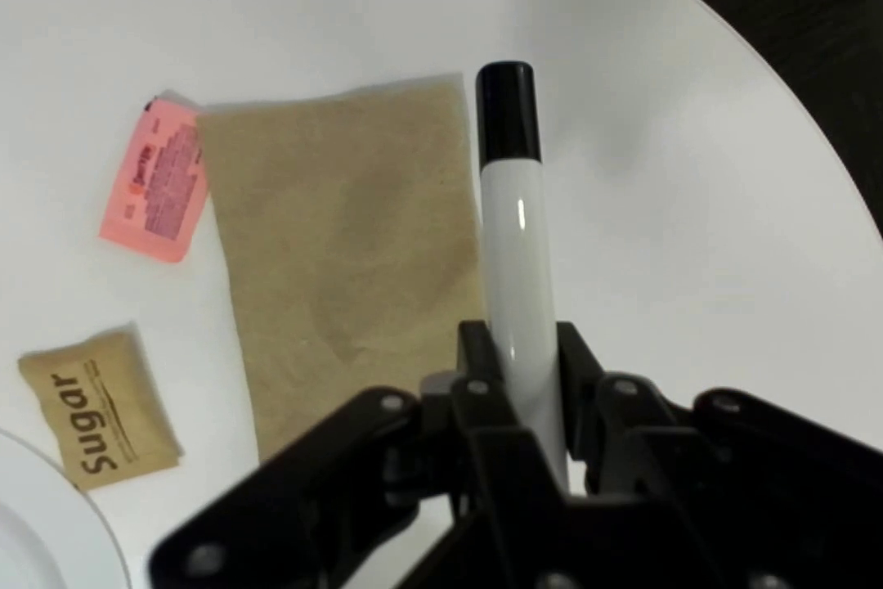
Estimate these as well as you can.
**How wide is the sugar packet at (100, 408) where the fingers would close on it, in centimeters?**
4.6 cm or so.

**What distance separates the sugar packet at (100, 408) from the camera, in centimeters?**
I'd say 25.2 cm.

